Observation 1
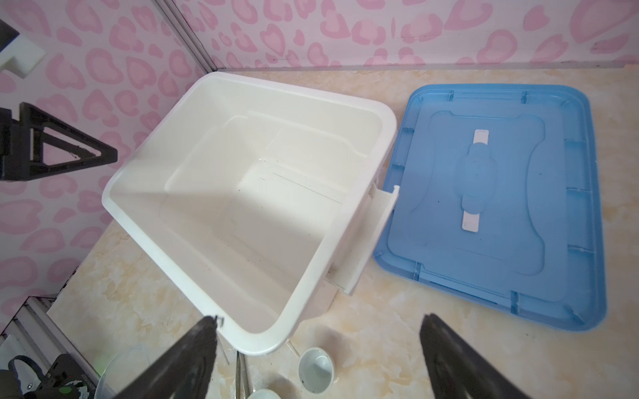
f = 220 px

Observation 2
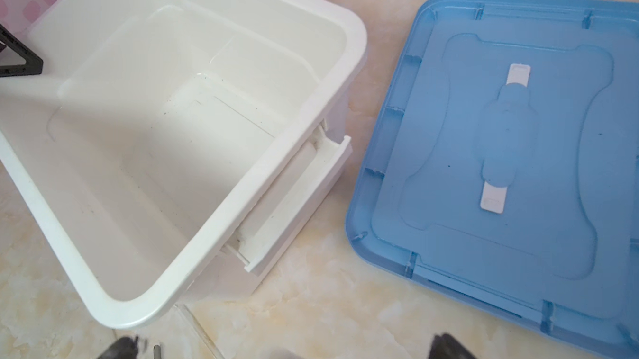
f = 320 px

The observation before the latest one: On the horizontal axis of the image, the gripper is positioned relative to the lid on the left.
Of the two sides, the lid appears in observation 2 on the right.
